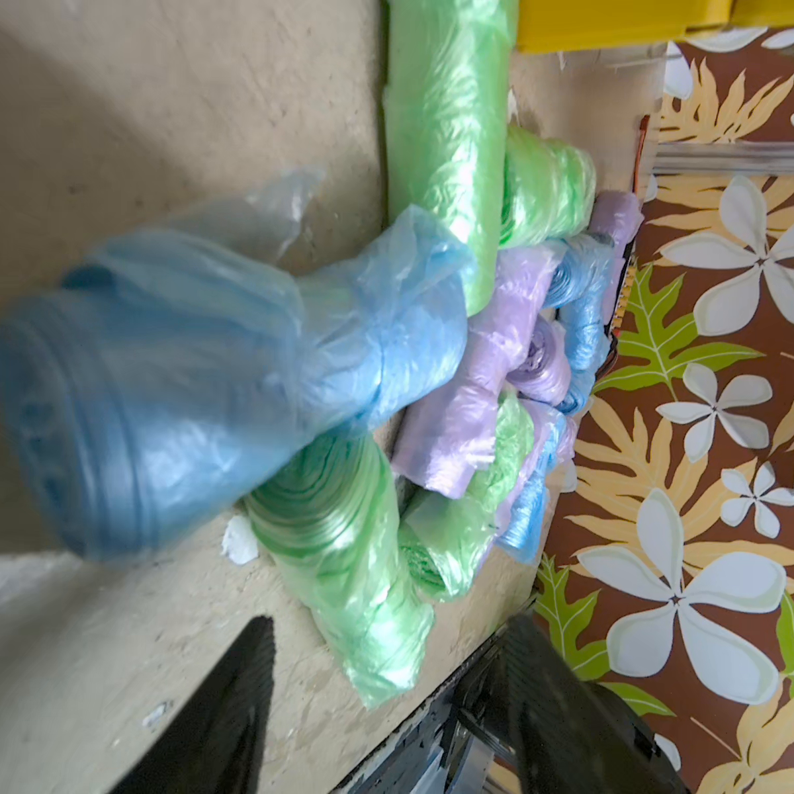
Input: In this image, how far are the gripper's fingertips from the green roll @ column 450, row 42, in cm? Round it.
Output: 13 centimetres.
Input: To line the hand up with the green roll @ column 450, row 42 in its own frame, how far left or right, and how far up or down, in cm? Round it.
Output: 1 centimetre right, 11 centimetres up.
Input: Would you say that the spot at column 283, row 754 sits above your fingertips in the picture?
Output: No.
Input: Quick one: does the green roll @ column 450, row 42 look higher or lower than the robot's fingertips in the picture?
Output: In the picture, the green roll @ column 450, row 42 appears higher than the robot's fingertips.
